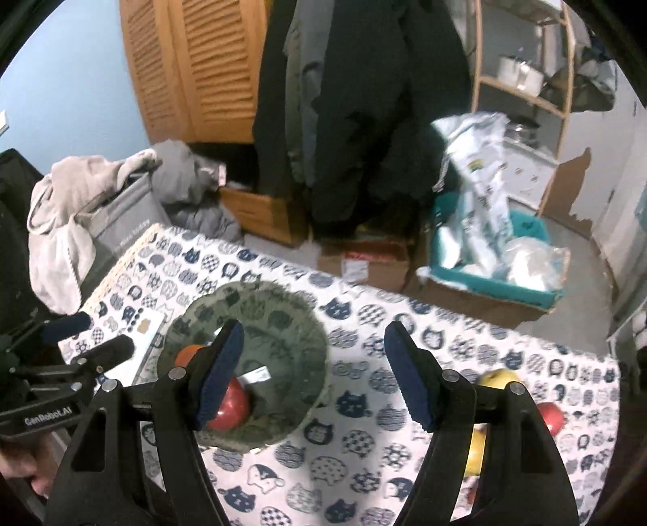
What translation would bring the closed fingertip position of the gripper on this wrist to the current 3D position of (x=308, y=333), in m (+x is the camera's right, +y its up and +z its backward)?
(-0.007, -0.067, -0.222)

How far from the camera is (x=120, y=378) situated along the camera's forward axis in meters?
0.292

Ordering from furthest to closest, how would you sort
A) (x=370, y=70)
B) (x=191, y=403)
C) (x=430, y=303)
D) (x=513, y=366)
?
(x=430, y=303)
(x=370, y=70)
(x=513, y=366)
(x=191, y=403)

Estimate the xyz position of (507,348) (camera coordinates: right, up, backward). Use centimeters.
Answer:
(30.0, -13.3, -28.1)

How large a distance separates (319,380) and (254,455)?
0.444 feet

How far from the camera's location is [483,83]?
406 millimetres

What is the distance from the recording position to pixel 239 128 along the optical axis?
667 mm

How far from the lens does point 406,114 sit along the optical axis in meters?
0.432

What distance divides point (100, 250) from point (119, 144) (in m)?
0.719

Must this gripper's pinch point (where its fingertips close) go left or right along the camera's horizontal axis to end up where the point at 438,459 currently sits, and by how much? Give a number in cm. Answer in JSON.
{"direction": "right", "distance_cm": 2.7}

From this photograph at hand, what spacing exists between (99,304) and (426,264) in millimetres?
719

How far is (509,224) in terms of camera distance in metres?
0.486

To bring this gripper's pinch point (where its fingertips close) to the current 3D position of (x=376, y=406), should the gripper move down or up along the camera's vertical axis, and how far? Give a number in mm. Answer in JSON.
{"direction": "down", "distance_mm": 137}

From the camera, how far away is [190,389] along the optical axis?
0.067 m

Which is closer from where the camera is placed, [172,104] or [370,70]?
[370,70]

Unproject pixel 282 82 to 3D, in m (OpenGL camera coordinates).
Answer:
(-0.068, 0.398, -0.448)

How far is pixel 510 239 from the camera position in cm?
42.4

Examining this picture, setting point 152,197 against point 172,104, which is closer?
point 152,197

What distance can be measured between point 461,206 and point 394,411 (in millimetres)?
412

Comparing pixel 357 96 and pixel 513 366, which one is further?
pixel 357 96

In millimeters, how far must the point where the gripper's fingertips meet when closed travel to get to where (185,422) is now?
85

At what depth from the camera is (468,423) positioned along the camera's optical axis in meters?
0.045

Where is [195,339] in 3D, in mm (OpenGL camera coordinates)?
(-189, -125, -361)

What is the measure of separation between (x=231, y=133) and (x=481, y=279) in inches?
31.05

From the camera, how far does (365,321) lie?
344 mm

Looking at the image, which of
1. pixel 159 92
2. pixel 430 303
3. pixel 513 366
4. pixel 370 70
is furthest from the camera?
pixel 159 92

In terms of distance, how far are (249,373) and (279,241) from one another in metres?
0.688
